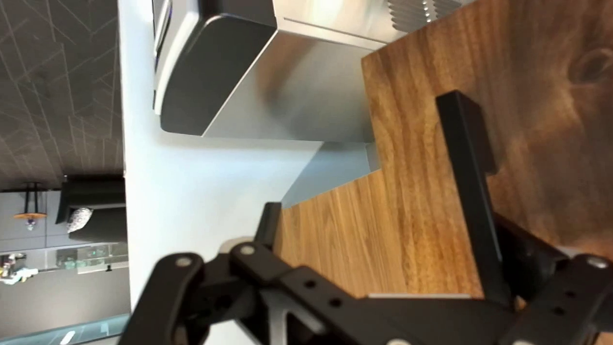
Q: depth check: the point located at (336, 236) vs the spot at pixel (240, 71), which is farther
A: point located at (336, 236)
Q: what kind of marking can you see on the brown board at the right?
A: it has wood grain with a dark round knot in it.
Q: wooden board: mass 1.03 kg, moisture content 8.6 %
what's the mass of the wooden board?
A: the wooden board has a mass of 1.03 kg.
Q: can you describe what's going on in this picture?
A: a black gripper is reaching over a brown wooden surface, with a white surface beside it. a boxy silver and black appliance sits near the top. off to the left there's a dark floor and some furniture in the background.
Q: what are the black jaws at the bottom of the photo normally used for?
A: they're used for gripping and picking things up.
